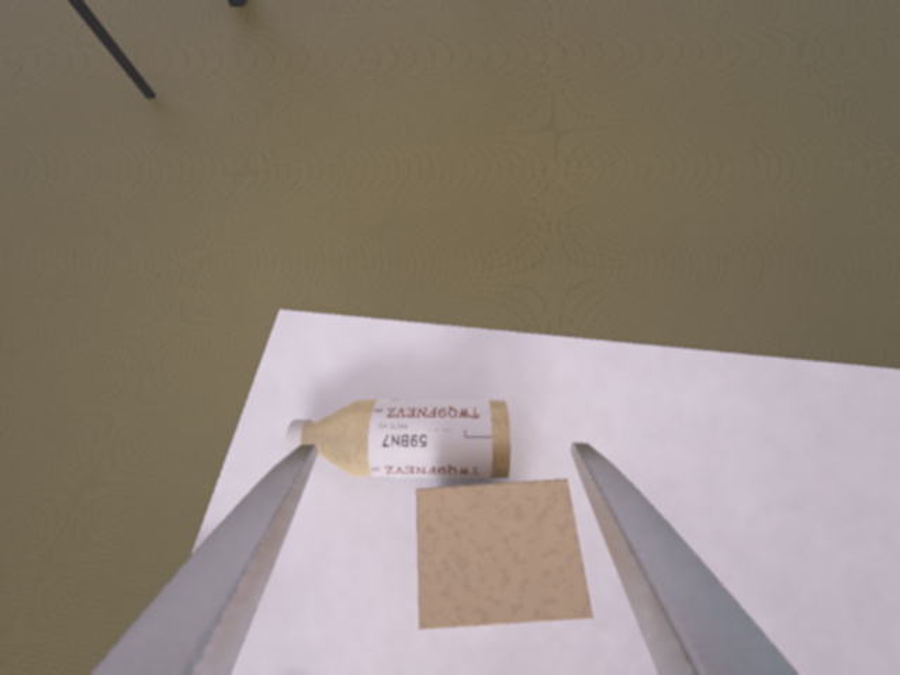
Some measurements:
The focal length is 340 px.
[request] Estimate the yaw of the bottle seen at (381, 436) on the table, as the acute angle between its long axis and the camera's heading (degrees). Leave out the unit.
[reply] 86
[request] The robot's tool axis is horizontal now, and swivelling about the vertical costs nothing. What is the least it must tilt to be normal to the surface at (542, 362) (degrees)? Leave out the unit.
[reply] 90
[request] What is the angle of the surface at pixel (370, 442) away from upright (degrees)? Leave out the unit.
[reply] 75
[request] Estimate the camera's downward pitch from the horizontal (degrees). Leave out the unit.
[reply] 66
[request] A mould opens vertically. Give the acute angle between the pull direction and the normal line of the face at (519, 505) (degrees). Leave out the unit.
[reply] 0
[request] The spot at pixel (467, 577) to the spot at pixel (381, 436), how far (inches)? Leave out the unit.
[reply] 5.8
